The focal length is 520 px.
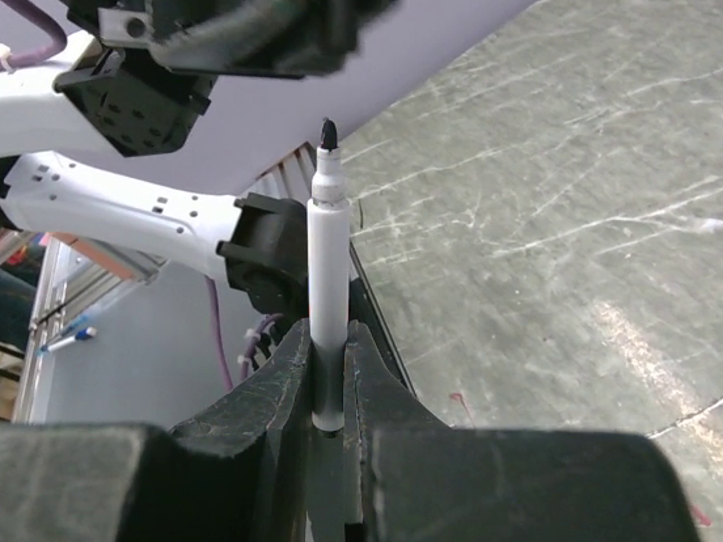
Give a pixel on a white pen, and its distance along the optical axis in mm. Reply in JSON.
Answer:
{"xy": [328, 274], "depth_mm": 116}

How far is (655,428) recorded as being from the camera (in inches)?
13.28

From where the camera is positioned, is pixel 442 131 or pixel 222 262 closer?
pixel 222 262

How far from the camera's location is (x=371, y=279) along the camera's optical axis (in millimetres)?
536

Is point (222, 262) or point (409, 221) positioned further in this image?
point (409, 221)

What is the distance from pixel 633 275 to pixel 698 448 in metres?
0.13

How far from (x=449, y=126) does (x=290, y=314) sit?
0.987 feet

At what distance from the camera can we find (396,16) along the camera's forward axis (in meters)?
0.64

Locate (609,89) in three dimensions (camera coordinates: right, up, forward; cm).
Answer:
(24.5, 17.9, 51.0)

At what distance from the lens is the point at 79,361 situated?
2.449 ft

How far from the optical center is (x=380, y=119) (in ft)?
2.23

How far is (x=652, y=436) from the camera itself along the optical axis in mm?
336

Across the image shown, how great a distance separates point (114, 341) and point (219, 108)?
0.36m

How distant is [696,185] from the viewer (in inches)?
16.21

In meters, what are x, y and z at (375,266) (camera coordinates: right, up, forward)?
(0.014, 0.005, 0.545)

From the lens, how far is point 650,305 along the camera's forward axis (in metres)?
0.38

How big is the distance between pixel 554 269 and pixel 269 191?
42.5 cm

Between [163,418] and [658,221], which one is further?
[163,418]
